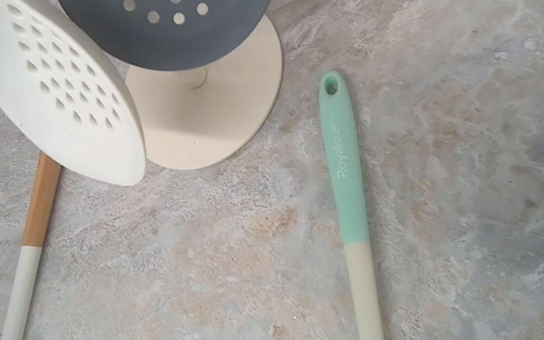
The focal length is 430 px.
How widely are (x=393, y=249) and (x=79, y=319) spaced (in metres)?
0.229

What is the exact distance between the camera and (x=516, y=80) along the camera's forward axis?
0.258 metres

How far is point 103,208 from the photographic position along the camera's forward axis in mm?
341

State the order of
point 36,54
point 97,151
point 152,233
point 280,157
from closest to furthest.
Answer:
point 36,54 → point 97,151 → point 280,157 → point 152,233

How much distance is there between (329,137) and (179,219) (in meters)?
0.123

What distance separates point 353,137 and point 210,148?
0.352 ft

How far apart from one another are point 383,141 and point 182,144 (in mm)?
149

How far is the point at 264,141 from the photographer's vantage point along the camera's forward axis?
307mm

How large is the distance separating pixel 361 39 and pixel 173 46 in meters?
0.147

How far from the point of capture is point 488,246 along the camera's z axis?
9.64 inches

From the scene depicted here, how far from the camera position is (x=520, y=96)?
0.840ft

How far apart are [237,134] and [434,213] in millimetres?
140

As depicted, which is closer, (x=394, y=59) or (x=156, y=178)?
(x=394, y=59)

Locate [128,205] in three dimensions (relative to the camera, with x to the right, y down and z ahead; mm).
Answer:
(-112, 25, 333)

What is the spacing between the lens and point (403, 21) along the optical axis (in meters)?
0.292

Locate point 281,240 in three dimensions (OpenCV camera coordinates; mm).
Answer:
(5, 41, 286)

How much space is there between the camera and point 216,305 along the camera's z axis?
0.953 feet

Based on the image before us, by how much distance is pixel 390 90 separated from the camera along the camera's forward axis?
0.283 metres

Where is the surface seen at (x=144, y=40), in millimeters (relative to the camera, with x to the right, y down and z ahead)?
(-64, -61, 205)

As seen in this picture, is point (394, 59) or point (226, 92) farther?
point (226, 92)

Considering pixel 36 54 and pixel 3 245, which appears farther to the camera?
pixel 3 245

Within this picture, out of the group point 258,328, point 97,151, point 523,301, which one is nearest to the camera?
point 97,151

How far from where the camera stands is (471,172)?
256 millimetres
